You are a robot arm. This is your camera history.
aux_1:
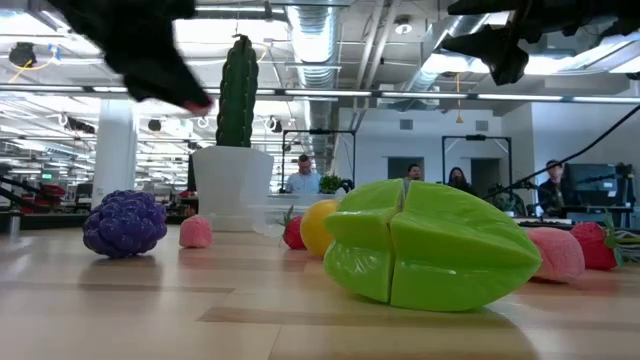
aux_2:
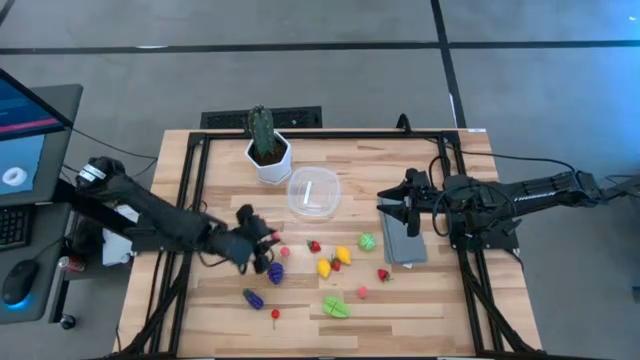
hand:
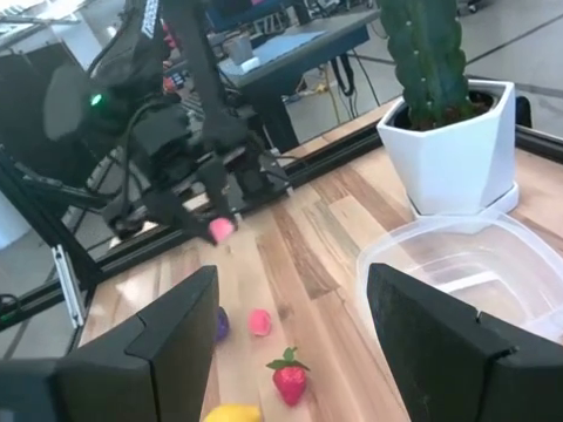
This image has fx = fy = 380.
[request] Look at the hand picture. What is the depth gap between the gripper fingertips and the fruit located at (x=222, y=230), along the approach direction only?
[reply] 27.1 cm.
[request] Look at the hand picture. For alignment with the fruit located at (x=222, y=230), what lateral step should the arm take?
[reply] Left 4.9 cm.
